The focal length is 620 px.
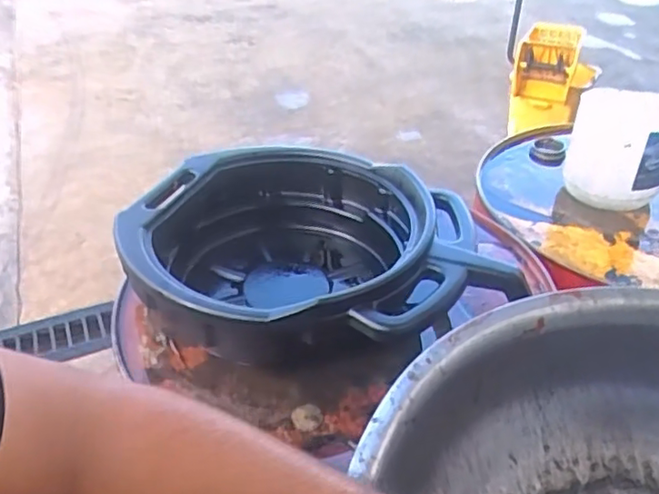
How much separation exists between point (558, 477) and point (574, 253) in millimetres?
461

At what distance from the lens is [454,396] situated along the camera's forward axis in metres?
0.552

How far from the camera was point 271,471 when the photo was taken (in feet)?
1.066

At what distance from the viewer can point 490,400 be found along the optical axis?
0.591 metres

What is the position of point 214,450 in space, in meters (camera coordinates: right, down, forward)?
(-0.059, 0.105, 0.317)

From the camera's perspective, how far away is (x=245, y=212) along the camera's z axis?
954mm

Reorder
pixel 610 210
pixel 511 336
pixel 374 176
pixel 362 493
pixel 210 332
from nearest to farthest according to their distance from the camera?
pixel 362 493, pixel 511 336, pixel 210 332, pixel 374 176, pixel 610 210

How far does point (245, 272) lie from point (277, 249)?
0.103 m

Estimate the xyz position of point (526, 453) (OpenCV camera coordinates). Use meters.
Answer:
(0.194, 0.203, 0.609)

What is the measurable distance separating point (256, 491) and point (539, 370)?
374mm

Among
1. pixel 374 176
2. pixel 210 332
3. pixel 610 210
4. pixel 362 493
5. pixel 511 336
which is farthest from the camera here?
pixel 610 210

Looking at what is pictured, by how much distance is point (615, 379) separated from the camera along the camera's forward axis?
613mm

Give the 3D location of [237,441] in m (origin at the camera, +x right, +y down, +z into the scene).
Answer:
(-0.049, 0.104, 0.328)

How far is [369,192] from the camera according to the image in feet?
3.119

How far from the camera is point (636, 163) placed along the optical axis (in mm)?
1012

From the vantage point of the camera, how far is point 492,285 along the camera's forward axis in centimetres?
71.4

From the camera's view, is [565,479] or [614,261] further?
[614,261]

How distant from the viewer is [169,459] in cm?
30.7

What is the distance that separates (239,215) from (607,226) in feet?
2.096

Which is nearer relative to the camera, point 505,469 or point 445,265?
point 505,469

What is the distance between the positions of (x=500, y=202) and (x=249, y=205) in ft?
1.489

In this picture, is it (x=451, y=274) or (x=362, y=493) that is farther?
(x=451, y=274)

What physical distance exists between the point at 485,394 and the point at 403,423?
0.428 ft
